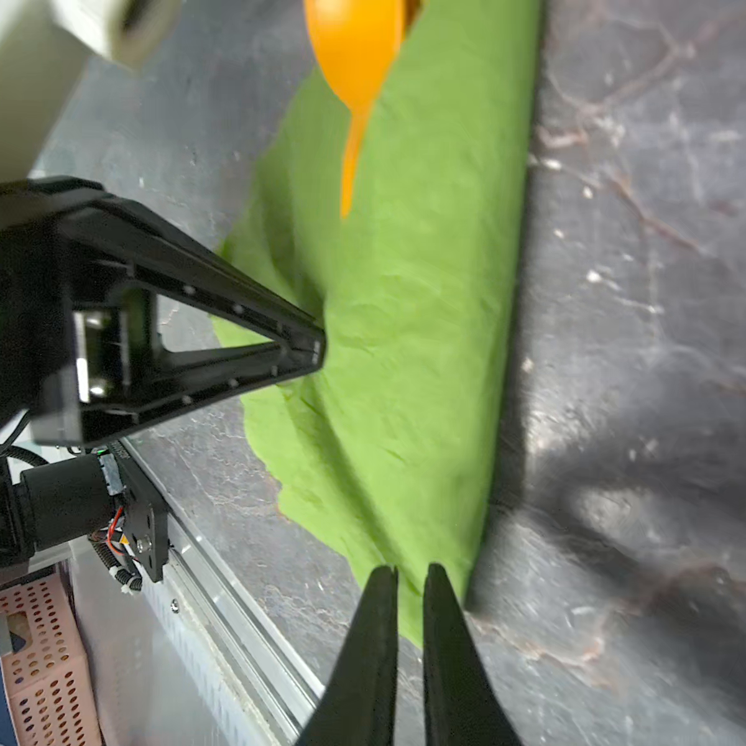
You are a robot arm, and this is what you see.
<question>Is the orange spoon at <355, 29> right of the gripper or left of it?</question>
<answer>left</answer>
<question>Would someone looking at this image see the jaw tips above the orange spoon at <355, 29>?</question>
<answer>no</answer>
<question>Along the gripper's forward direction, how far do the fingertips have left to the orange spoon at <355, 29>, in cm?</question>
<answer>about 7.5 centimeters</answer>
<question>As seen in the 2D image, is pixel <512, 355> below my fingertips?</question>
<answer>no</answer>
